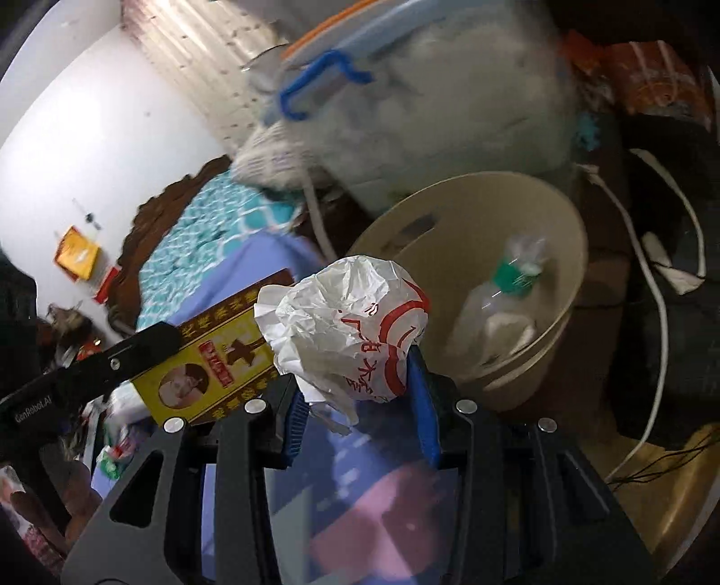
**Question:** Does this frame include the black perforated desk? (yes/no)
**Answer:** no

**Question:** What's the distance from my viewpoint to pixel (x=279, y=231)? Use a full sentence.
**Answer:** The z-distance from the camera to pixel (x=279, y=231) is 62.8 centimeters.

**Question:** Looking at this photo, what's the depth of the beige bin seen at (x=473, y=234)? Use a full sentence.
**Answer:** Relative to the camera, the beige bin seen at (x=473, y=234) sits at a depth of 28.8 centimeters.

